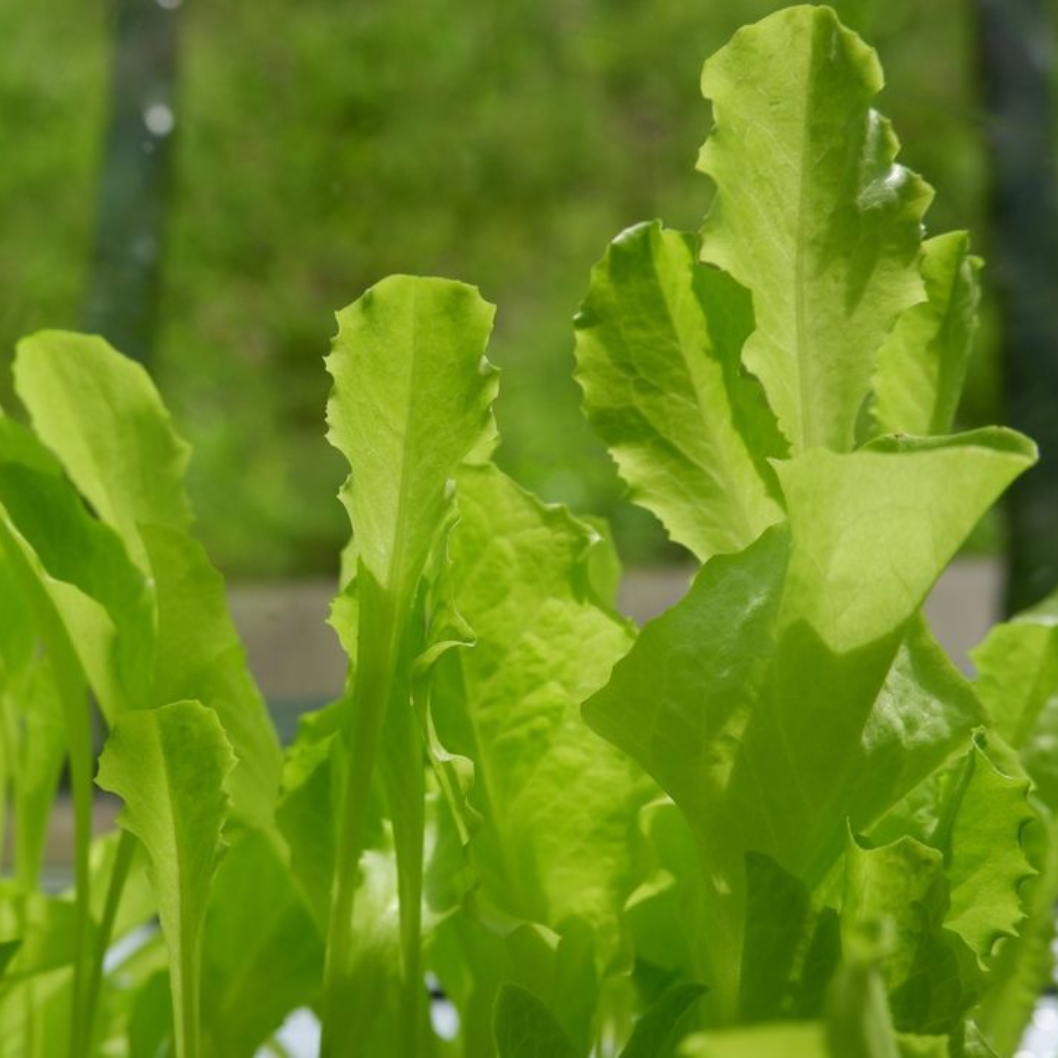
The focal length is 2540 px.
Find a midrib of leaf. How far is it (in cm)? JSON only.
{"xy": [379, 698], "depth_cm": 38.1}
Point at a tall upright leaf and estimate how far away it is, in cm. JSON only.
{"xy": [391, 548], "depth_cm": 37.6}
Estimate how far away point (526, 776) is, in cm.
41.1
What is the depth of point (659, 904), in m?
0.422
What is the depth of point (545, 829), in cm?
41.5
